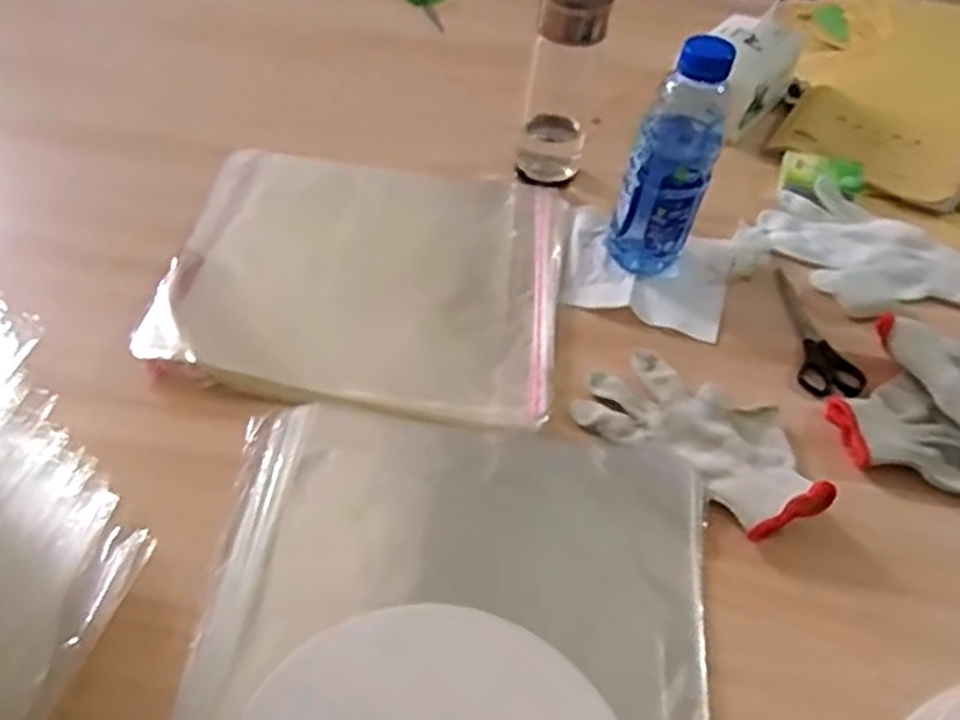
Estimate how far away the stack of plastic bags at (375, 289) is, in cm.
73.4
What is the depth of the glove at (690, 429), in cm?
61.1
